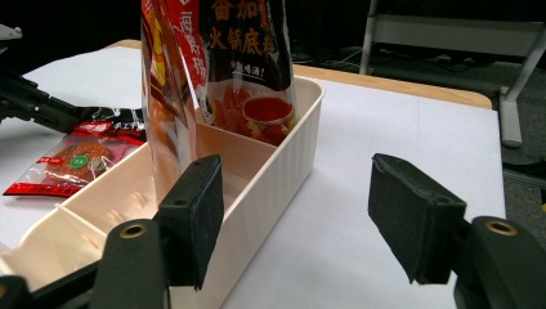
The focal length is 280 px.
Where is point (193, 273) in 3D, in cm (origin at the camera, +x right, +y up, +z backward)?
(-2.0, -3.0, -7.1)

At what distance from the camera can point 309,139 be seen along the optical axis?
240mm

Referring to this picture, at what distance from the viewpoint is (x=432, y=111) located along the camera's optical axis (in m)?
0.360

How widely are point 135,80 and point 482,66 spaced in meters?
2.105

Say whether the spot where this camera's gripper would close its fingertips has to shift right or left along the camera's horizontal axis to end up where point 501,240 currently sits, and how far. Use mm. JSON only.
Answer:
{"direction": "right", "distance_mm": 40}

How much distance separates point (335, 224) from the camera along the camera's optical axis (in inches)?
9.66

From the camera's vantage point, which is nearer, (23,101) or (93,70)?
(23,101)

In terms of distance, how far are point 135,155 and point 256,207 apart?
137mm

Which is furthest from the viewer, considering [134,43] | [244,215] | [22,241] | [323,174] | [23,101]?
[134,43]

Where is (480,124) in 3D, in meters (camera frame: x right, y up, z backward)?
(0.253, 0.038, -0.336)

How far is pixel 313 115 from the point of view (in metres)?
0.224

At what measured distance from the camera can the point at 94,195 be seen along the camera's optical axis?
22.7 centimetres

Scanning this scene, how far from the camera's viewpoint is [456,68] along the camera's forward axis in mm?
1790

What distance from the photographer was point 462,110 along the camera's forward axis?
358 mm

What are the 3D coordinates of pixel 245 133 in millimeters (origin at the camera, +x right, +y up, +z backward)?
(-24, 20, -250)

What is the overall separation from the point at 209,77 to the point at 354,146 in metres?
0.176

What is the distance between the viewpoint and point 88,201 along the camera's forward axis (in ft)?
0.732

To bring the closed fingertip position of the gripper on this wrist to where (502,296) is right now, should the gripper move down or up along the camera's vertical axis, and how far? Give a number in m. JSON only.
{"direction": "down", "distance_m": 0.017}

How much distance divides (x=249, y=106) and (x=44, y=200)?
0.798 ft

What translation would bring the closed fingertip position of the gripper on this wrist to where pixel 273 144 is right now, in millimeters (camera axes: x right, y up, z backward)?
(-8, 17, -122)

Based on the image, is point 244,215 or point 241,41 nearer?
point 244,215

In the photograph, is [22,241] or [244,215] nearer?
[244,215]

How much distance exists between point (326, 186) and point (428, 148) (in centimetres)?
12.9

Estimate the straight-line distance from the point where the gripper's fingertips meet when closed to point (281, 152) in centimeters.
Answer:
7.3

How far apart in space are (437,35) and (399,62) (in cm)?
44.7

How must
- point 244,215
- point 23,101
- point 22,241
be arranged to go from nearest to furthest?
point 244,215
point 22,241
point 23,101

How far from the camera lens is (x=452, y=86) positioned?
1630mm
